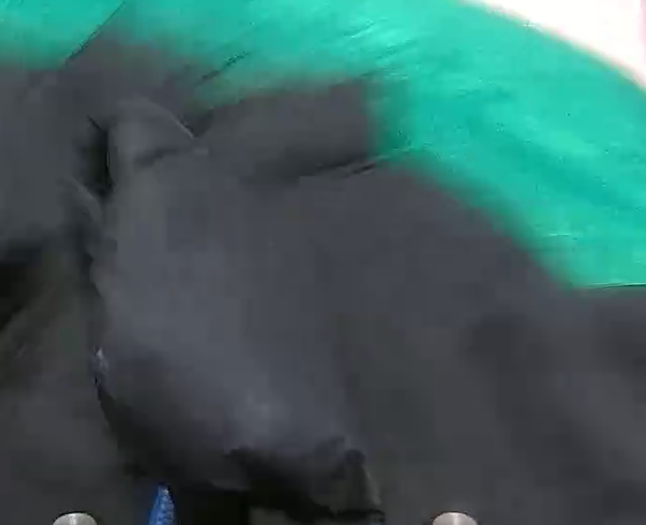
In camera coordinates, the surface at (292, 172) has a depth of 31.7 centimetres.
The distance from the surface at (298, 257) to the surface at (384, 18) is 53.7 centimetres.
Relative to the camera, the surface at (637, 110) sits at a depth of 75.0 centimetres.
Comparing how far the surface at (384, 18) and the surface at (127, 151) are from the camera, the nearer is the surface at (127, 151).
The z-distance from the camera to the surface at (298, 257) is 25.3 centimetres.
